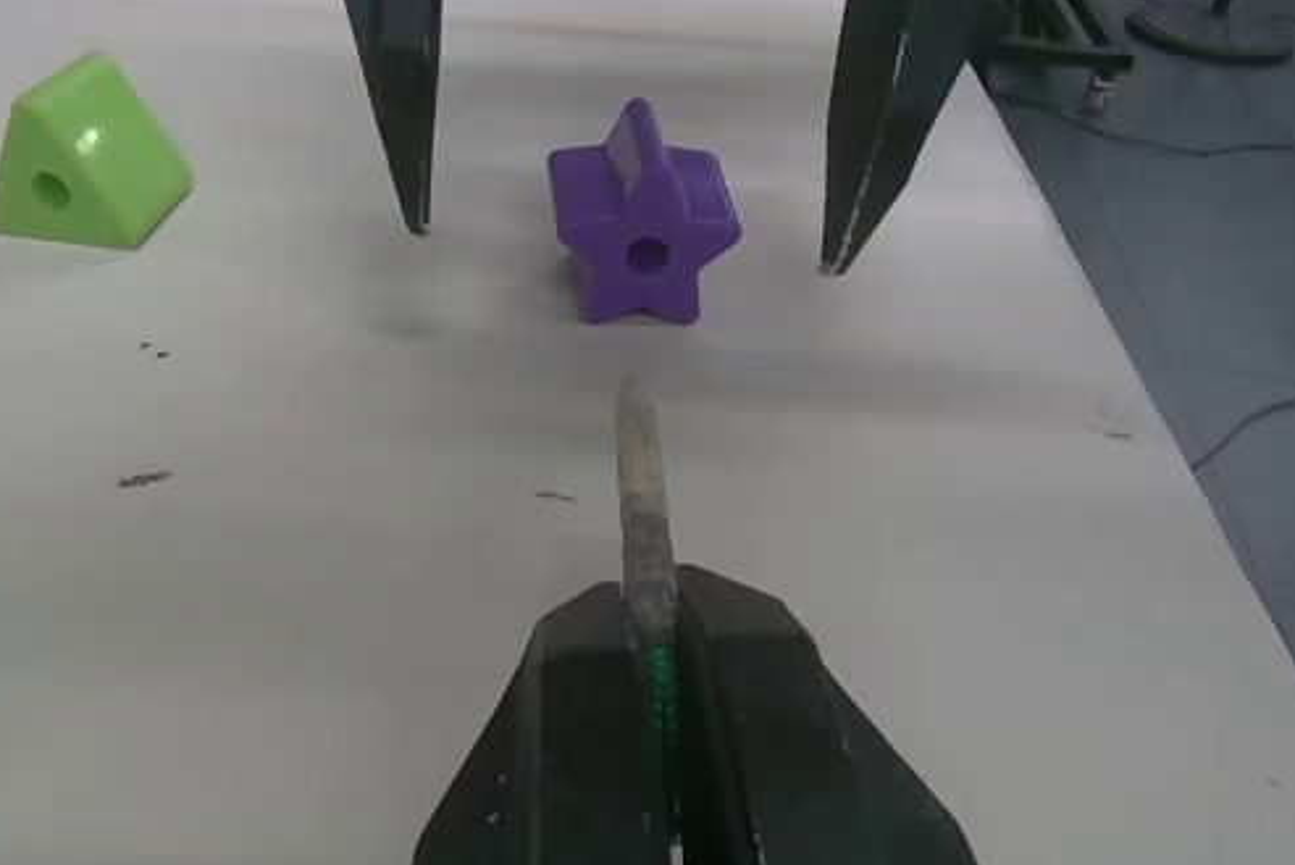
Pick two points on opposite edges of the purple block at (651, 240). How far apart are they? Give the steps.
True size ≈ 4.0 cm
Endpoints: (615, 121), (678, 325)
Size in the image = √((678 − 615)² + (325 − 121)²) = 214 px
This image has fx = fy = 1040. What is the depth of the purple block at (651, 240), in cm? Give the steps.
Distance = focal length × true size / size in the image = 1040 × 4.0 / 214 = 19.4 cm
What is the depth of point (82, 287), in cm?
19.8
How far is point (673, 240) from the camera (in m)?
0.180
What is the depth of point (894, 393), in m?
0.180
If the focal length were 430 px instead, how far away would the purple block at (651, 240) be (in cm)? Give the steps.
Distance = focal length × true size / size in the image = 430 × 4.0 / 214 = 8.0 cm
